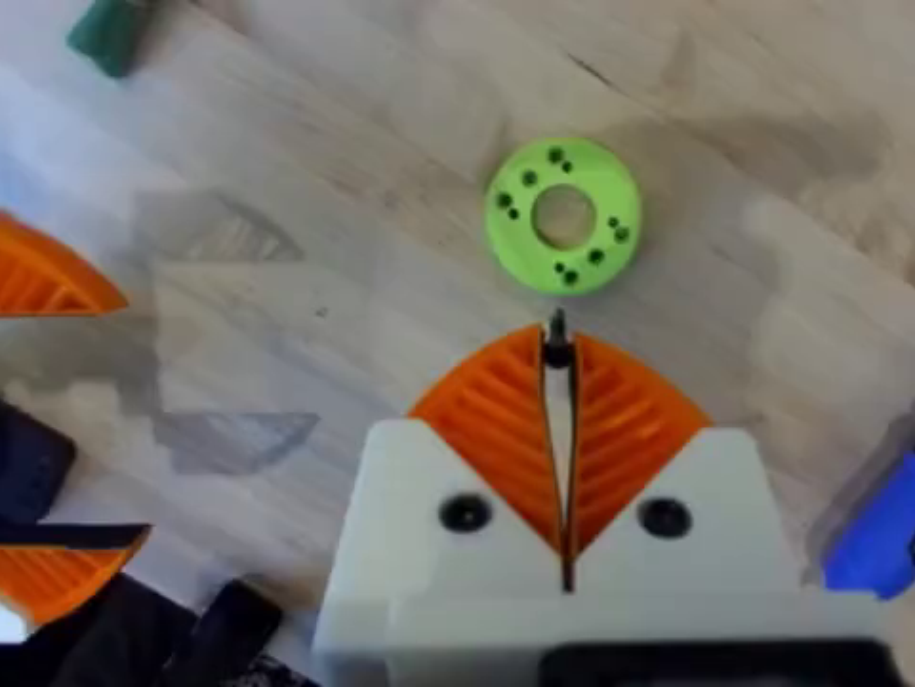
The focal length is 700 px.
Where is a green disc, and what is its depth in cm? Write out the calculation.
Location: (561, 214)
Edges: (563, 138), (563, 294)
Size in the image = 294 − 138 = 156 px
Physical size ≈ 8.8 cm
Distance = focal length × physical size / size in the image = 700 × 8.8 / 156 = 39.5 cm
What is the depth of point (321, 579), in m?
0.48
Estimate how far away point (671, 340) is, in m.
0.43
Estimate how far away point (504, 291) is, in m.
0.43
